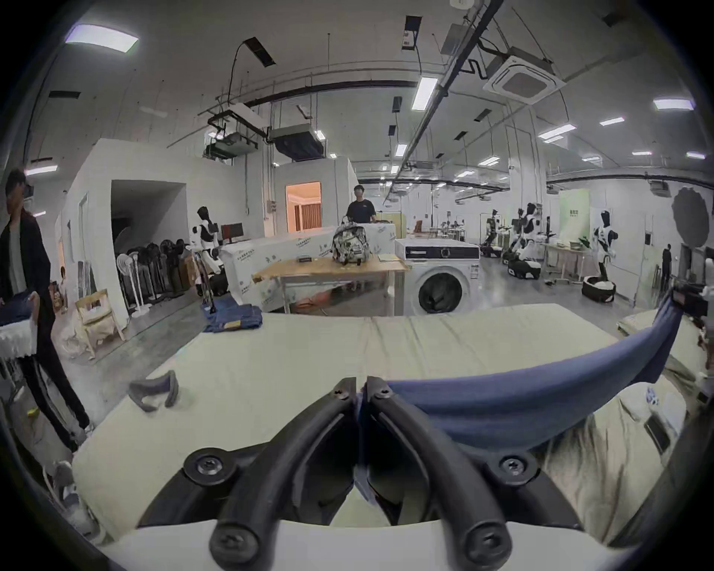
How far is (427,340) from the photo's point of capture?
76.0 centimetres

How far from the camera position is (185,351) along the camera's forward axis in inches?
24.58

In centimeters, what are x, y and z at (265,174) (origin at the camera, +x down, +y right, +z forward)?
(-325.9, -266.6, 526.3)

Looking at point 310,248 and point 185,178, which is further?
point 185,178

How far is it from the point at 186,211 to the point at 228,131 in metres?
2.295

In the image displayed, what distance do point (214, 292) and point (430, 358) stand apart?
3.546 metres

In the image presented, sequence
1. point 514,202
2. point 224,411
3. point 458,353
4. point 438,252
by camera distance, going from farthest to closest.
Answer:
1. point 514,202
2. point 438,252
3. point 458,353
4. point 224,411

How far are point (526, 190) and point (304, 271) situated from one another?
6.942 meters

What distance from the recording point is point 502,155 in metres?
5.257

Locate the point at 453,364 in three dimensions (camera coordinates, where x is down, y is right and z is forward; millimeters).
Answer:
(251, 306, 603)

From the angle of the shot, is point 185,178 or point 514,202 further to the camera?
point 514,202

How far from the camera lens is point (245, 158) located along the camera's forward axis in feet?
16.084

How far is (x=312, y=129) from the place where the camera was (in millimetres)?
4228

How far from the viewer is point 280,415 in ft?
1.417

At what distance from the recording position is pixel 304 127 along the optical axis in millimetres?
4003

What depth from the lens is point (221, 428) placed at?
1.176 ft

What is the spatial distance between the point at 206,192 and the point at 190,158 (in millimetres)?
995

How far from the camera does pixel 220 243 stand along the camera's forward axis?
14.364 feet

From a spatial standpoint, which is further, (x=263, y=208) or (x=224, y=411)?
(x=263, y=208)

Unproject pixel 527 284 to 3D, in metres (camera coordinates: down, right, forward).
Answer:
(-0.039, 3.289, 3.241)

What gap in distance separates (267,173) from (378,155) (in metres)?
3.991

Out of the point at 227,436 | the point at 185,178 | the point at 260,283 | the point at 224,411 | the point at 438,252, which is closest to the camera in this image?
the point at 227,436

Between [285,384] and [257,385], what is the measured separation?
0.275 ft
